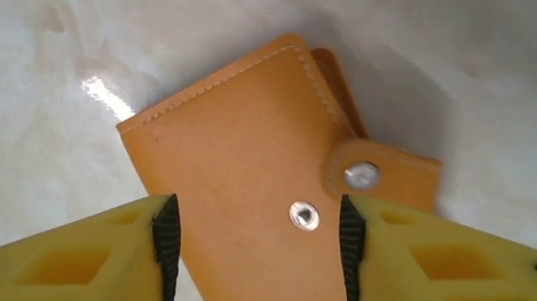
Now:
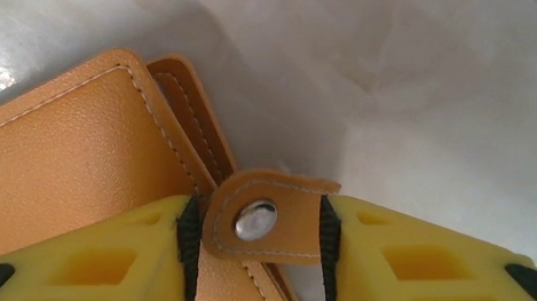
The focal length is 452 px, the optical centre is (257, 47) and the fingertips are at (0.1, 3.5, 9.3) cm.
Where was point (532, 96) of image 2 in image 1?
out of view
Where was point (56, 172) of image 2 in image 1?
[243, 121]
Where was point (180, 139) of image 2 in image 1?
[330, 99]
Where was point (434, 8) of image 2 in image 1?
[529, 11]
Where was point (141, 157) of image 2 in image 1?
[302, 109]
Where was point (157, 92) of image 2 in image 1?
[314, 65]
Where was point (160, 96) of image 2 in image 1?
[316, 69]
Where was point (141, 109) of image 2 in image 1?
[303, 76]
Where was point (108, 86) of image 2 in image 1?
[281, 60]
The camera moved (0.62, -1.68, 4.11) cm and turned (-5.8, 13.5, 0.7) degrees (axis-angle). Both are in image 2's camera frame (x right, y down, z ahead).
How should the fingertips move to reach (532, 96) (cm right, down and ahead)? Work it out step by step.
Same point in image 1: out of view, so can't triangulate
Estimated depth: about 11.4 cm
Right of the camera = (x - centre x) * depth / focal length = (532 - 257) * 11.4 / 452 = 6.9 cm
Down from the camera = (y - centre y) * depth / focal length = (96 - 47) * 11.4 / 452 = 1.2 cm
Offset = (right, down, depth) - fingertips = (6.9, 1.2, 11.4) - (0.1, 3.5, 9.3) = (6.8, -2.3, 2.1) cm
Would closing now pinch that exact spot? no
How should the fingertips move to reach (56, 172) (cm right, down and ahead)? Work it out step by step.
Same point in image 1: (243, 121)
Lens distortion: small
Without the rotation = (243, 121) rotated by (5.8, -13.5, -0.7) degrees = (135, 77)
Shift in y = 77 - 172 = -95 px
Pixels from centre = 77 - 47 = 30 px
Depth = (focal length * move down - pixels from centre * move ahead) / shift = (452 * (-1.68) - 30 * 4.11) / (-95) = (-759.36 - 123.3) / (-95) = -882.66 / (-95) = 9.3 cm
Right of the camera = (x - centre x) * depth / focal length = (56 - 257) * 9.3 / 452 = -4.1 cm
Down from the camera = (y - centre y) * depth / focal length = (172 - 47) * 9.3 / 452 = 2.6 cm
Offset = (right, down, depth) - fingertips = (-4.1, 2.6, 9.3) - (0.1, 3.5, 9.3) = (-4.2, -0.9, 0.0) cm
Would closing now pinch that exact spot? maybe
